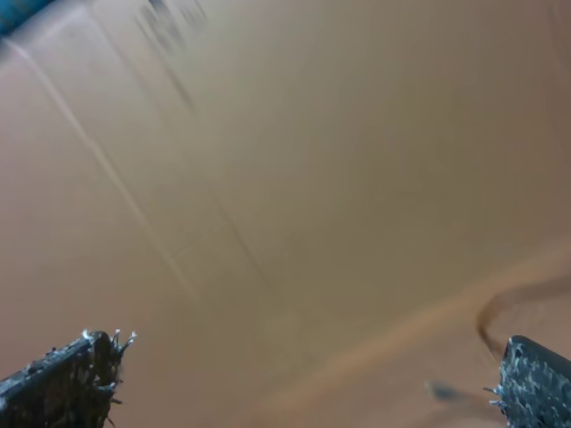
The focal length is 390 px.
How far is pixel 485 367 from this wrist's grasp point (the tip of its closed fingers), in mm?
485

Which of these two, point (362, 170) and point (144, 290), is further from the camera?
point (144, 290)

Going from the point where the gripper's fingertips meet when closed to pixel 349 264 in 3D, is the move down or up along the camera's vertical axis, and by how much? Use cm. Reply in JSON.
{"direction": "down", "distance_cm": 5.6}

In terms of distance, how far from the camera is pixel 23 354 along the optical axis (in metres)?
0.804

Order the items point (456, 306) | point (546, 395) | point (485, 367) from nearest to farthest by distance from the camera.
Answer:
point (546, 395) < point (485, 367) < point (456, 306)

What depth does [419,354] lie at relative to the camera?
0.575 m

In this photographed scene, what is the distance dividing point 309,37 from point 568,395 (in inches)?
24.73

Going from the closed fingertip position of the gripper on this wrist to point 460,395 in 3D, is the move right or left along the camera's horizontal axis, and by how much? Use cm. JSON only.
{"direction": "right", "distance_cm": 21.2}

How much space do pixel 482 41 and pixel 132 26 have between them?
0.561m

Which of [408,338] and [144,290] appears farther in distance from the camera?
[144,290]

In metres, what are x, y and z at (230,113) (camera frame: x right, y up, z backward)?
(-0.091, 0.168, -0.654)

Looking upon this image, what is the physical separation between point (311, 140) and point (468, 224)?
30.7cm

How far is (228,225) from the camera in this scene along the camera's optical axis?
0.698 metres

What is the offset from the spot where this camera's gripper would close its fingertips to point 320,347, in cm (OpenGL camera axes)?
(6.1, -21.9, -63.3)

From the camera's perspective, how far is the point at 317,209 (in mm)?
673

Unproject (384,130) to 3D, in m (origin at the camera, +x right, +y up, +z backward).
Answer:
(0.166, 0.139, -0.629)

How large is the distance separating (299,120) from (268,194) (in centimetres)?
13.7

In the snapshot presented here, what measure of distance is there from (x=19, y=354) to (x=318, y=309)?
0.603m

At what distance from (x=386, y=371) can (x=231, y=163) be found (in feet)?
1.387

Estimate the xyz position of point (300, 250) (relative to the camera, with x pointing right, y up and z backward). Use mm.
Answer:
(28, -65, -692)

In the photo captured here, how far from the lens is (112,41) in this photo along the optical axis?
2.136ft

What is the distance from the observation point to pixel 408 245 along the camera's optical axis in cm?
66.6

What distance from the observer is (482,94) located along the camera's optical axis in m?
0.597

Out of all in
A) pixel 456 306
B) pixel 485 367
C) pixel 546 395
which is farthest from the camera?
pixel 456 306

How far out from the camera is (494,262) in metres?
0.653

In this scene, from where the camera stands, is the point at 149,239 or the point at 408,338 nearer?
the point at 408,338

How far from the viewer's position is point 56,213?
73.0 centimetres
